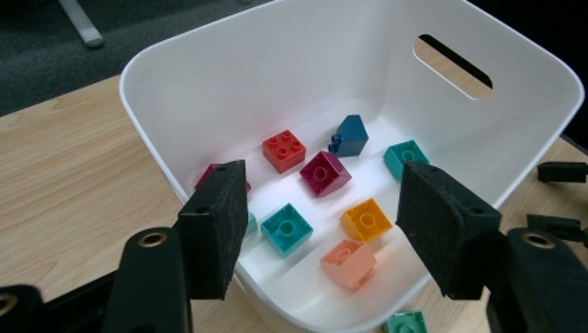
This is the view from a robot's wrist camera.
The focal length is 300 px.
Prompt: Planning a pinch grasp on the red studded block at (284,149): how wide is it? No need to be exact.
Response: Approximately 0.04m

